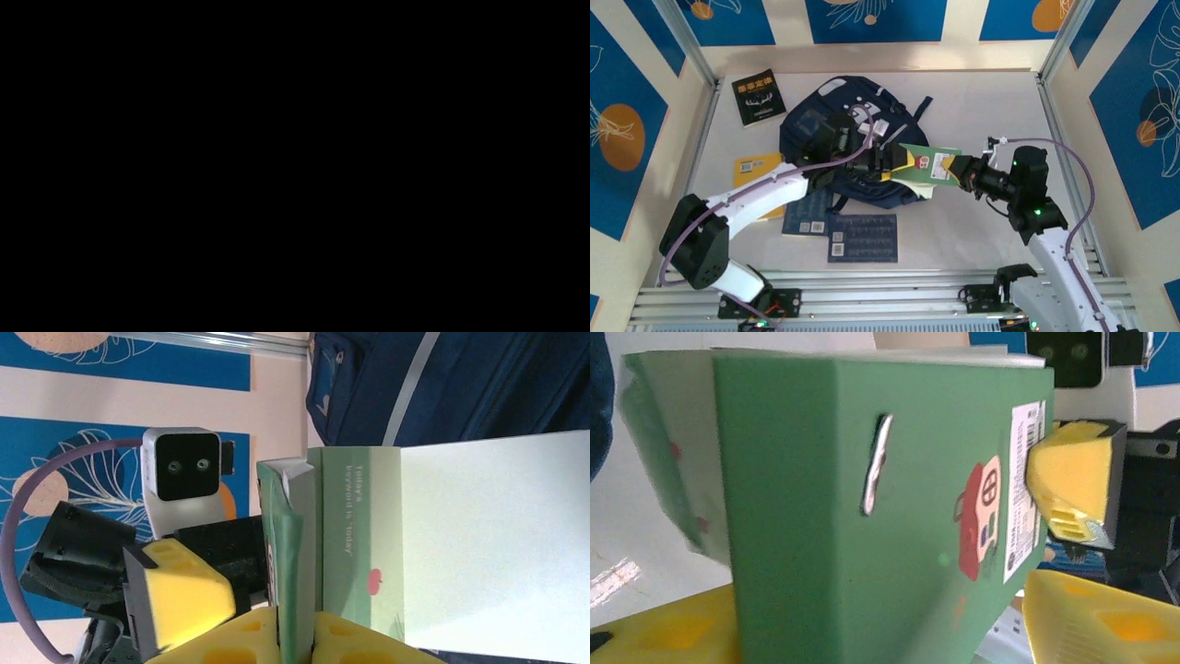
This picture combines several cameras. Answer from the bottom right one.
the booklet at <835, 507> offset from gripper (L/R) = 1.1 centimeters to the left
